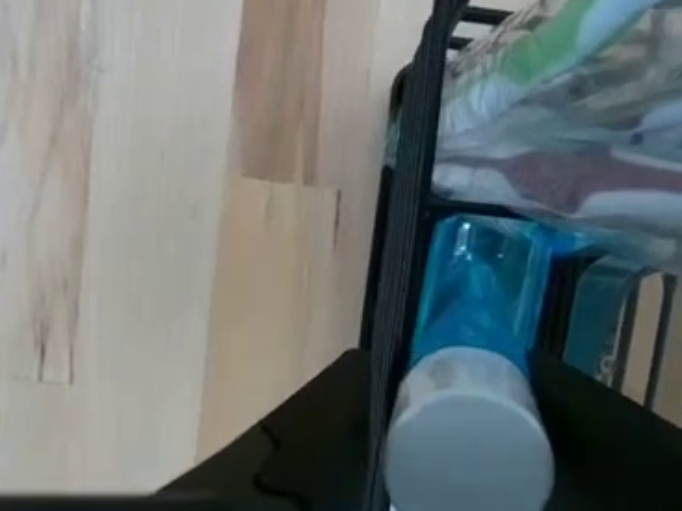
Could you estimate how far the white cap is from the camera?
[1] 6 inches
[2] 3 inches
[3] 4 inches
2

